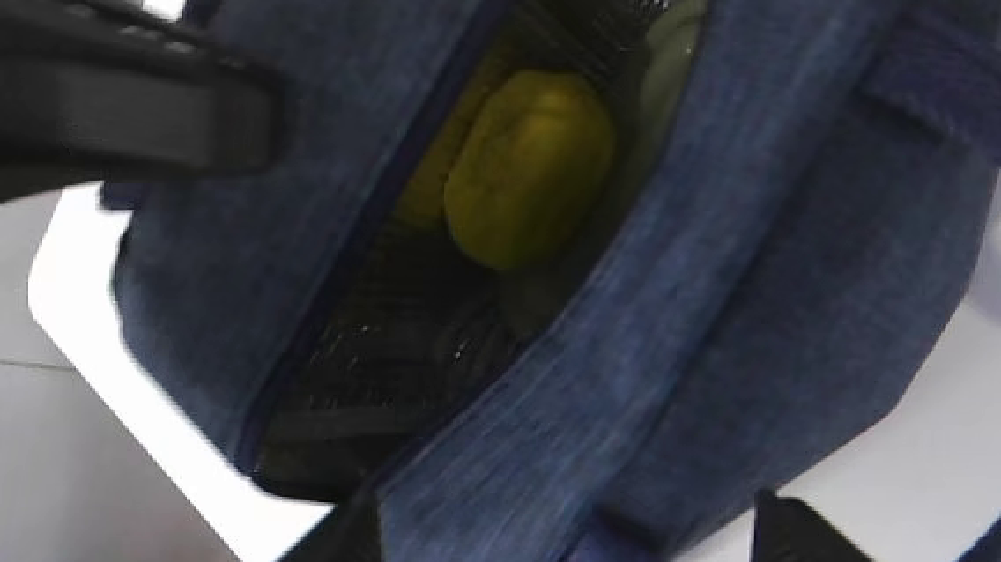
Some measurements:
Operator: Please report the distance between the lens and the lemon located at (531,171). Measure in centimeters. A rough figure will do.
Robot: Looks like 28 cm.
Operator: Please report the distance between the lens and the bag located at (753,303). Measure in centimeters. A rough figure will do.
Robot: Looks like 17 cm.
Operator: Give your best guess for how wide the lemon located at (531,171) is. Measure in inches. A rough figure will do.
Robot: Just about 2 in.
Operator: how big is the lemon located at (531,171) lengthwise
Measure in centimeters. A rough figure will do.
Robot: Around 7 cm long.
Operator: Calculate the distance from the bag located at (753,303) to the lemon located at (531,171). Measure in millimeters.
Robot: approx 126 mm
